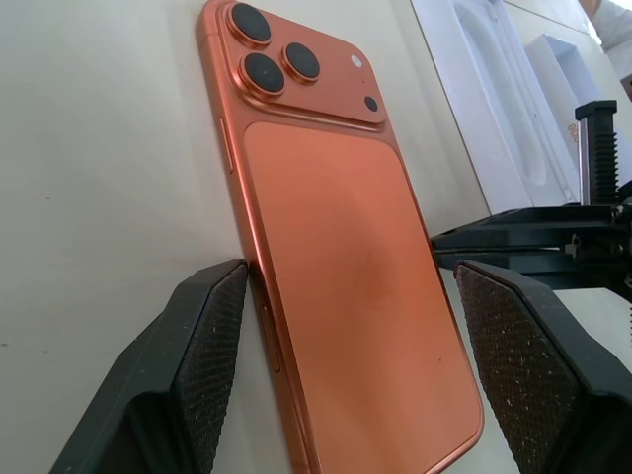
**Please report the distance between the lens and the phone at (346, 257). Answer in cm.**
The phone at (346, 257) sits about 11.3 centimetres away.

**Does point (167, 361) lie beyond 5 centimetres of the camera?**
Yes

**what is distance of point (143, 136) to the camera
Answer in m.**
Somewhere near 0.098 metres.

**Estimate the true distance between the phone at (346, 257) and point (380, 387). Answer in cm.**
The distance is about 3.7 centimetres.

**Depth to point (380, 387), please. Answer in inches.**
4.2 inches, roughly.

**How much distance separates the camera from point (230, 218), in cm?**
Depth: 10.5 centimetres.

